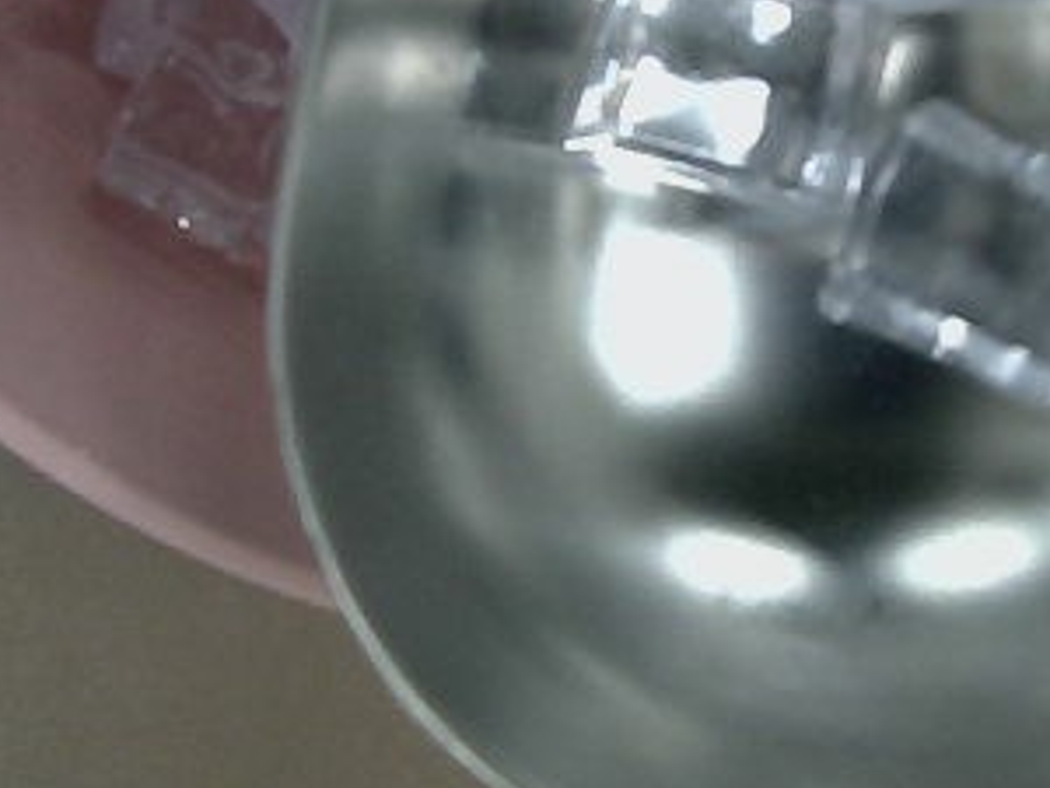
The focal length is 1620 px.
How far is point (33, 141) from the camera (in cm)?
18.2
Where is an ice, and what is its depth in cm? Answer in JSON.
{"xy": [988, 243], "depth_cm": 14.5}
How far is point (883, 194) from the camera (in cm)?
14.7
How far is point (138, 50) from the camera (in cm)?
19.0
